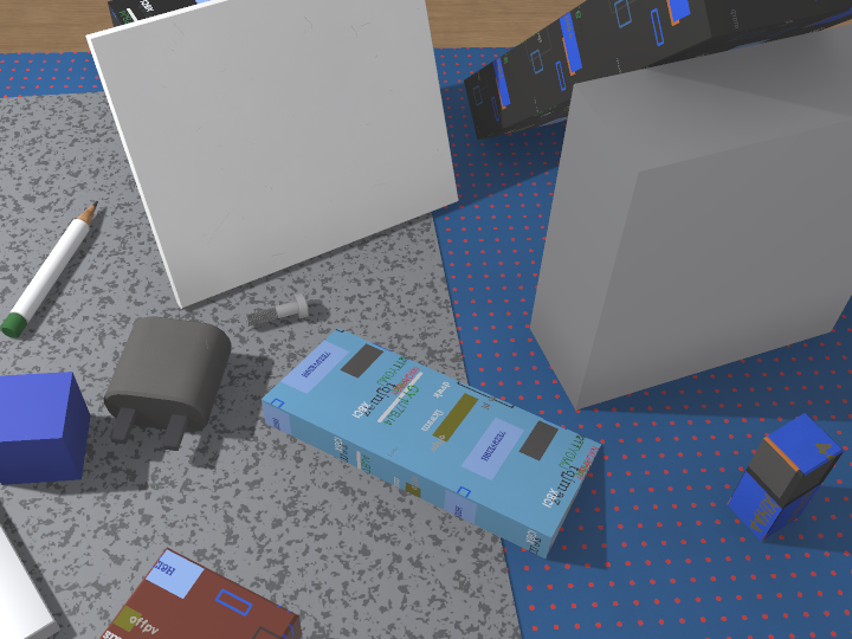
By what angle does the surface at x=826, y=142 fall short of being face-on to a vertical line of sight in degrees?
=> 90
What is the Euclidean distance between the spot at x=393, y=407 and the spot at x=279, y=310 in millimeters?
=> 76
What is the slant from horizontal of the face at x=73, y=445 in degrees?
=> 90
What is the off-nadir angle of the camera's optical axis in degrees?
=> 39
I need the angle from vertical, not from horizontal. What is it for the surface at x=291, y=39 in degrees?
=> 23
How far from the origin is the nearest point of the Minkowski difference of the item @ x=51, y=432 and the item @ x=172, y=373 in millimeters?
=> 9
